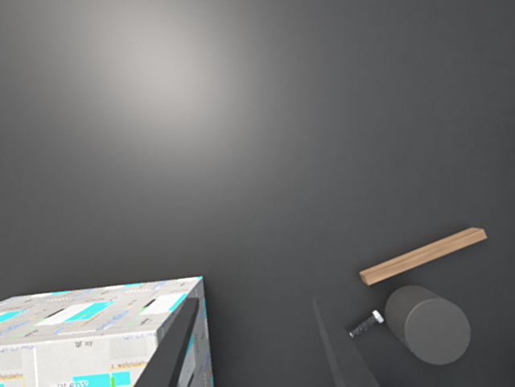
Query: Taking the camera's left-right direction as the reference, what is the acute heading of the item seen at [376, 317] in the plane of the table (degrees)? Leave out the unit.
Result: 34
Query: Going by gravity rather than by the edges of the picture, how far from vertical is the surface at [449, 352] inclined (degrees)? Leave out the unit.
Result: 90
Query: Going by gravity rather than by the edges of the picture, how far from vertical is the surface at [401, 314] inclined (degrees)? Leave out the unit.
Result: 0
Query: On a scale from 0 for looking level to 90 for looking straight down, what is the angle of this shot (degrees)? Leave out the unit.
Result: 87
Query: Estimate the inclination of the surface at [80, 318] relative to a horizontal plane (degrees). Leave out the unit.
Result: 90
